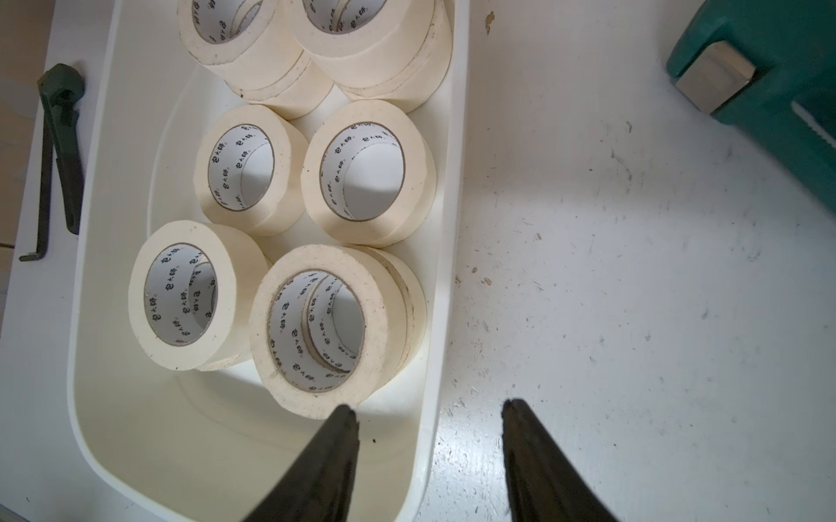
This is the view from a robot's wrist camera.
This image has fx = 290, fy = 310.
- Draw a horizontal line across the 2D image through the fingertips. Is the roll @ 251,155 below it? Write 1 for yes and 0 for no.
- 0
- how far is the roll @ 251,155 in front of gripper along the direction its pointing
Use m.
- Roughly 0.275 meters
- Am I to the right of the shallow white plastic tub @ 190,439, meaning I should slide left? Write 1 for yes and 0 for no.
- 1
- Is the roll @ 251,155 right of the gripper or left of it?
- Left
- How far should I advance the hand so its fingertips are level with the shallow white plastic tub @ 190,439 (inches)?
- Roughly 4.5 inches
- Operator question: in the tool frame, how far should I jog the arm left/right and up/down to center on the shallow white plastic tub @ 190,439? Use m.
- Left by 0.227 meters; down by 0.183 meters
